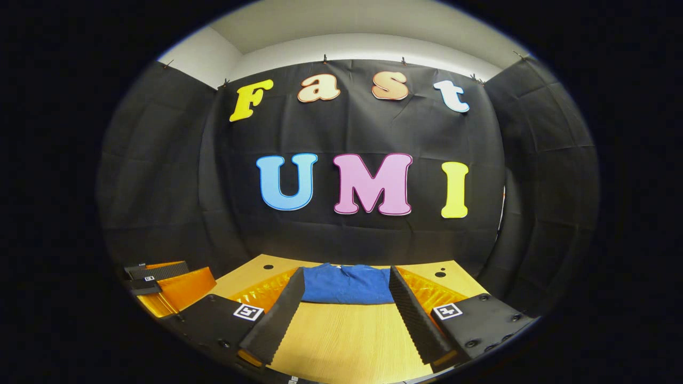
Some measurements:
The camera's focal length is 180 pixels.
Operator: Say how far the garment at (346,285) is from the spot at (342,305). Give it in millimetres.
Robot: 132
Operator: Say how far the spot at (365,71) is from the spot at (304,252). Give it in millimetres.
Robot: 1205
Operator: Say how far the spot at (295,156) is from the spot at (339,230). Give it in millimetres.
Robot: 465
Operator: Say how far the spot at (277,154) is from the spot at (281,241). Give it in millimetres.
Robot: 531
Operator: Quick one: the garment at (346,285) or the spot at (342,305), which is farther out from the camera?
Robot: garment at (346,285)
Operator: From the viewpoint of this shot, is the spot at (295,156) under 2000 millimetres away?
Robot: yes
